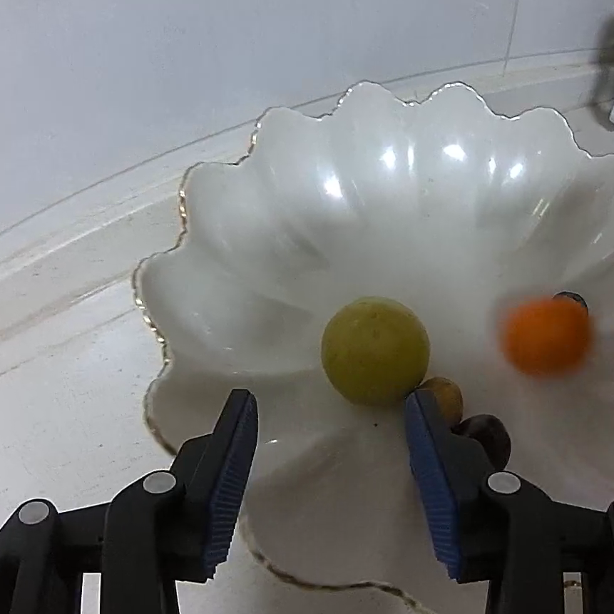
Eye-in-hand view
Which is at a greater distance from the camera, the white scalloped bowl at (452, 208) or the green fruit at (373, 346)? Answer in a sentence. Measured from the camera, the farther of the white scalloped bowl at (452, 208) and the green fruit at (373, 346) is the white scalloped bowl.
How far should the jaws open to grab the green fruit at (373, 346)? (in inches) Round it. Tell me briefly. For the green fruit at (373, 346), the width is 2 in.
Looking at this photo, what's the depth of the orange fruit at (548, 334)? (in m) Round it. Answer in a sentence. Seen from the camera, the orange fruit at (548, 334) lies at a depth of 0.19 m.
